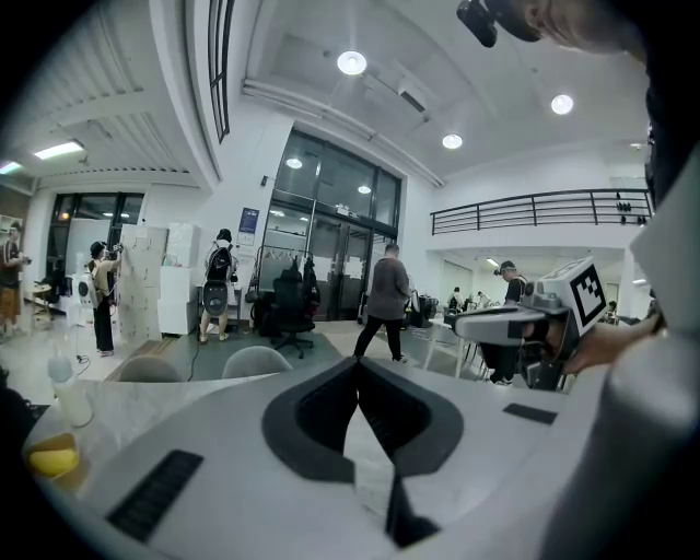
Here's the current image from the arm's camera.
In this picture, how far from the camera is the spot at pixel (361, 306)?
A) 4.11 m
B) 8.20 m
Answer: A)
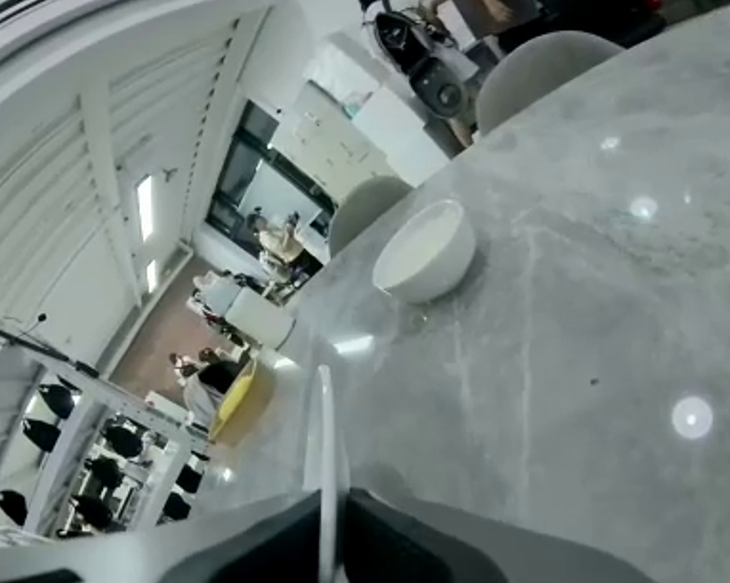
In this picture, how far from the camera is the spot at pixel (432, 209)?
A) 0.53 m
B) 0.28 m
Answer: B)
